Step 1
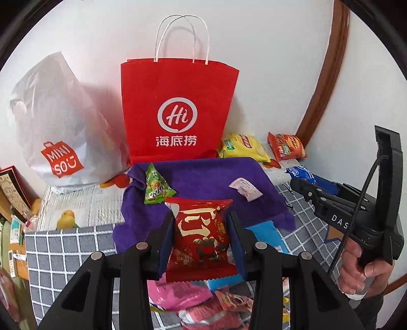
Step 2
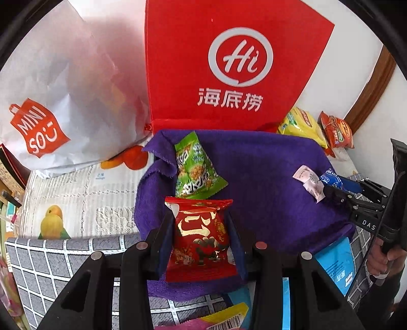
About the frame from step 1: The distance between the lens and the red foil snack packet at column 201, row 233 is 0.098 metres.
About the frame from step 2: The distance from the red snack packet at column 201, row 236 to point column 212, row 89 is 0.175 metres.
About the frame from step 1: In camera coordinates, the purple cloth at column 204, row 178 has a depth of 0.399 metres.
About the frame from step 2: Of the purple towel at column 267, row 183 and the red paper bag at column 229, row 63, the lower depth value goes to the red paper bag.
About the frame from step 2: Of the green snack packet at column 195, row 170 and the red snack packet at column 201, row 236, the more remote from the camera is the green snack packet.
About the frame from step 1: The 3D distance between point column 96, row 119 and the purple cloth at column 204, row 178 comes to 0.292 metres.
